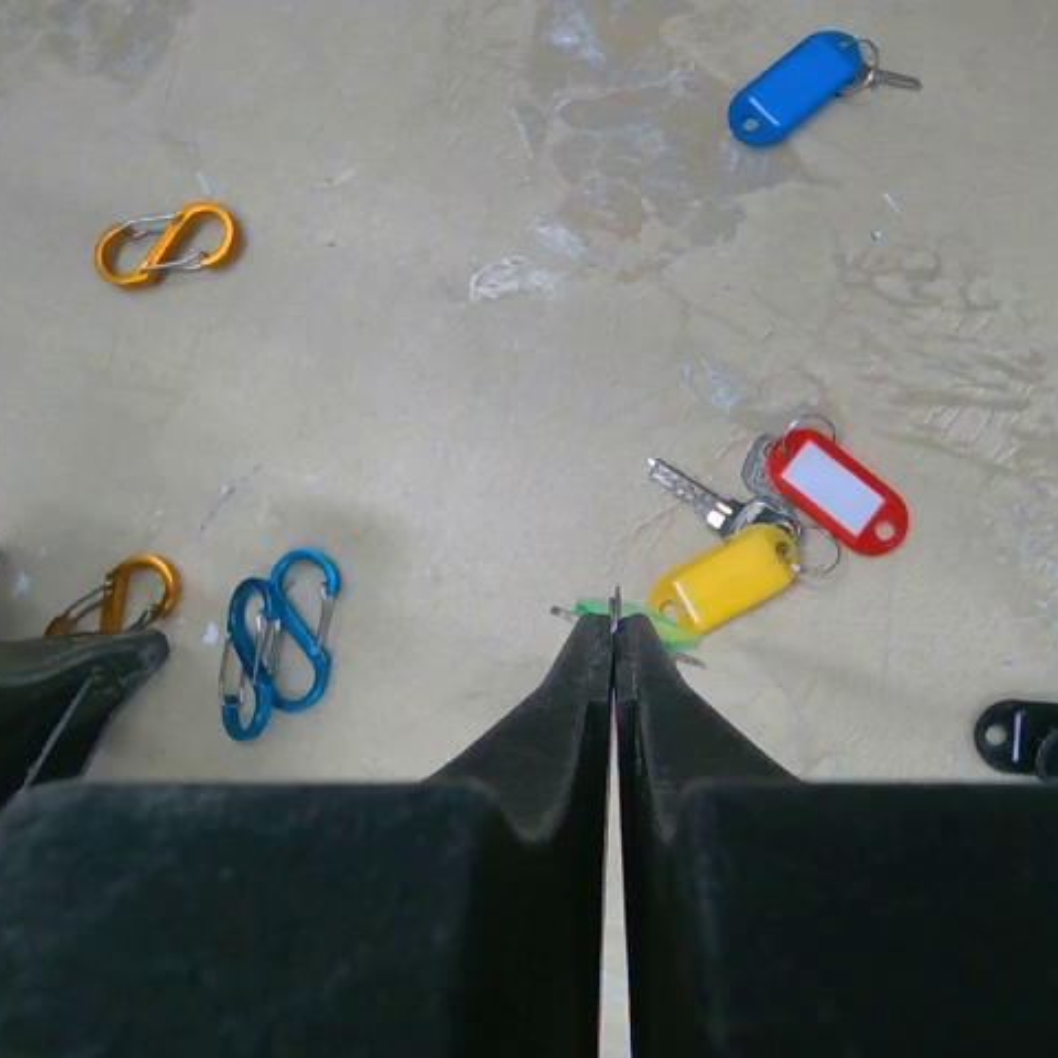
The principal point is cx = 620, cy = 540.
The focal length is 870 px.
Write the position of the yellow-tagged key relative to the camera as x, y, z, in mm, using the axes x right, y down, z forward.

[39, 8, 264]

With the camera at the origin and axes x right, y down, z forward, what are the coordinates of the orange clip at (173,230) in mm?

[-154, -107, 295]

